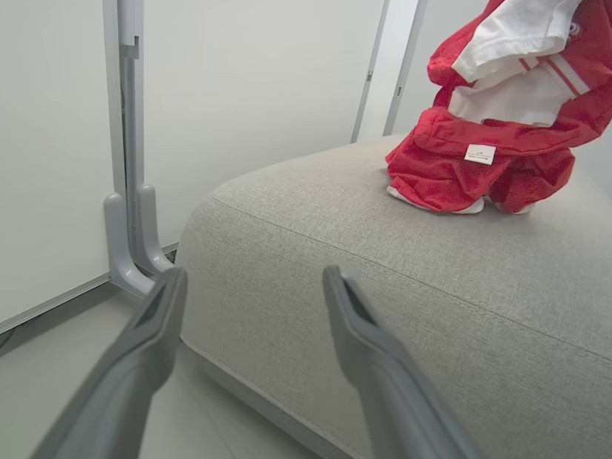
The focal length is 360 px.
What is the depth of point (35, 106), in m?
0.503
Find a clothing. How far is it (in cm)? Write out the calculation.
Position in the image: (481, 172)
Opposite edges: (431, 57), (601, 133)
Span in the image = √((601 − 431)² + (133 − 57)²) = 186 px
Physical span ≈ 18.2 cm
Depth = focal length × physical span / span in the image = 360 × 18.2 / 186 = 35.2 cm
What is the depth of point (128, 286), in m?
0.720
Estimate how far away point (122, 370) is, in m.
0.071
